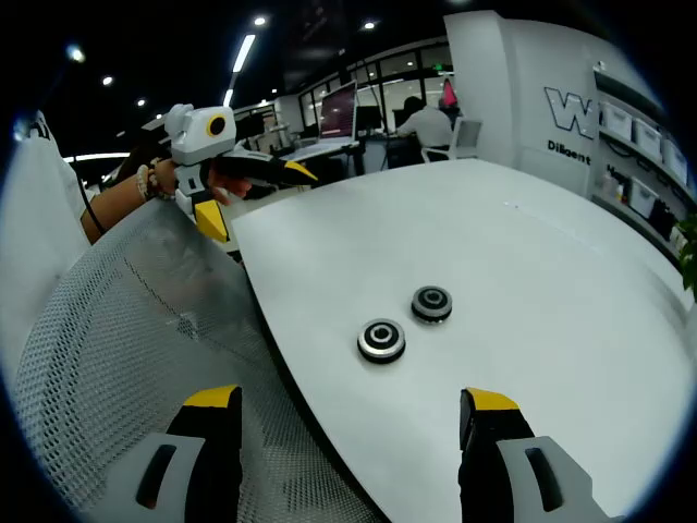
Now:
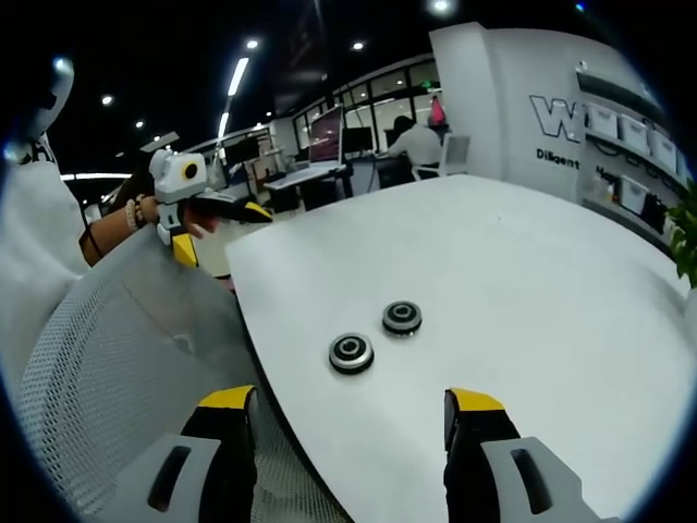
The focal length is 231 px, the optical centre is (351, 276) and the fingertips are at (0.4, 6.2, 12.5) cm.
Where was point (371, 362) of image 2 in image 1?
[403, 351]
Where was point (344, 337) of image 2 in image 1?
[375, 323]
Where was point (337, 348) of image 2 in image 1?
[367, 334]
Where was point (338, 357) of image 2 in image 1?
[368, 345]
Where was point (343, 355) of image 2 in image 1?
[374, 343]
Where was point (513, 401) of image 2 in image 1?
[531, 397]
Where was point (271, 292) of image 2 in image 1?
[287, 270]
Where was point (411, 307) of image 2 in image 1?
[442, 293]
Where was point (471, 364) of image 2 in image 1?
[496, 356]
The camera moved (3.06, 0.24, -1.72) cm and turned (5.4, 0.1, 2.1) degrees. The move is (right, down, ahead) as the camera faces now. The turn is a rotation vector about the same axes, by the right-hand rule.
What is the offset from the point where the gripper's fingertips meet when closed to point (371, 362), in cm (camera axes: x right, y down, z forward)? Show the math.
Same point in image 1: (403, 351)
Lens distortion: small
Corrected for the turn = (403, 351) rotated by (-5.4, -0.1, -2.1) degrees = (408, 374)
Shift in x = 408 - 371 = 37 px
Pixels from centre = 408 - 351 = 57 px
Depth = (focal length * move right - pixels from centre * move ahead) / shift = (231 * 3.06 - 57 * (-1.72)) / 37 = (706.86 - (-98.04)) / 37 = 804.9 / 37 = 21.8 cm
Right of the camera ~ 2.0 cm
Down from the camera ~ 8.6 cm
From the fingertips = (right, down, depth) - fingertips = (2.0, 8.6, 21.8) - (0.4, 6.2, 12.5) = (1.6, 2.4, 9.3) cm
Would closing now pinch that exact spot? no
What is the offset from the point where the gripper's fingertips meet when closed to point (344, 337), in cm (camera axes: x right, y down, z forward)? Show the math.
Same point in image 1: (375, 323)
Lens distortion: small
Corrected for the turn = (375, 323) rotated by (-5.4, -0.1, -2.1) degrees = (377, 345)
Shift in x = 377 - 344 = 33 px
Pixels from centre = 377 - 351 = 26 px
Depth = (focal length * move right - pixels from centre * move ahead) / shift = (231 * 3.06 - 26 * (-1.72)) / 33 = (706.86 - (-44.72)) / 33 = 751.58 / 33 = 22.8 cm
Right of the camera ~ -0.7 cm
Down from the camera ~ 6.2 cm
From the fingertips = (right, down, depth) - fingertips = (-0.7, 6.2, 22.8) - (0.4, 6.2, 12.5) = (-1.1, 0.0, 10.3) cm
Would closing now pinch that exact spot? no
